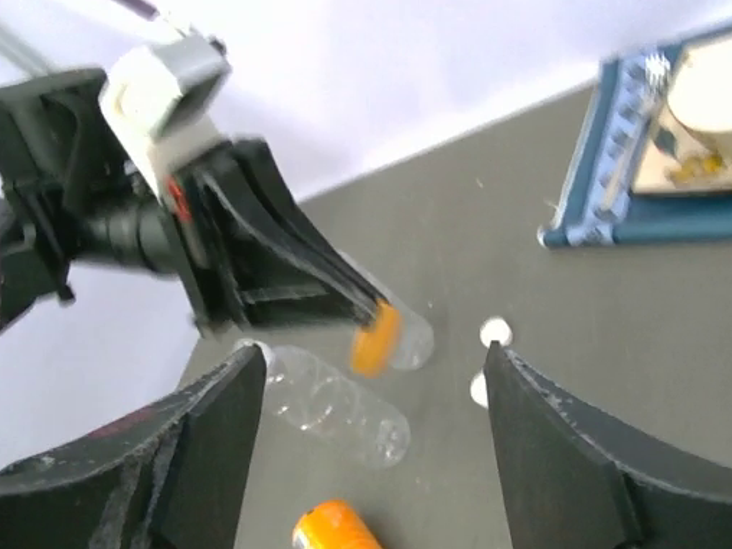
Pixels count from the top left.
### Which is closer: the surface at [143, 162], the surface at [469, 211]?
The closer one is the surface at [143, 162].

### How far away from the viewer does the surface at [319, 526] sit? I need it in m.
Looks like 0.497 m.

### What's the range from the camera to the surface at [366, 36]? I need it in m.
Estimated at 0.786 m.

### please estimate depth for the surface at [532, 507]
I need it in m.
It's 0.103 m away.

### distance the surface at [143, 162] and the surface at [172, 85]
I need it in m.
My estimate is 0.042 m.

### What's the extra depth of the surface at [708, 35] beyond the surface at [172, 85]? I need it in m.
Close to 0.367 m.

### The surface at [366, 36] from the surface at [469, 211], distance? I need it in m.
The distance is about 0.287 m.

### Between the surface at [532, 507] and the surface at [319, 526], how far is it? I need it in m.
Roughly 0.439 m.

